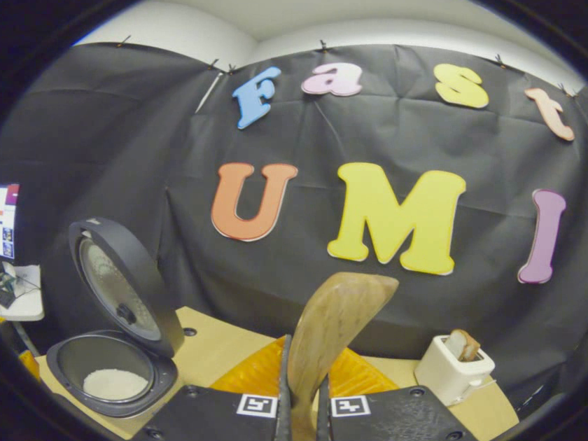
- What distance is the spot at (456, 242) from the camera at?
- 18.6 inches
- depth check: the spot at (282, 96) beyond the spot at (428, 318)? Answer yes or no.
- yes
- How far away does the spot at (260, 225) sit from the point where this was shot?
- 28.9 inches
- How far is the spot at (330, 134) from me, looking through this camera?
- 27.3 inches
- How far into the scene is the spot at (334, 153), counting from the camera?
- 26.6 inches
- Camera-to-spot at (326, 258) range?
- 24.8 inches
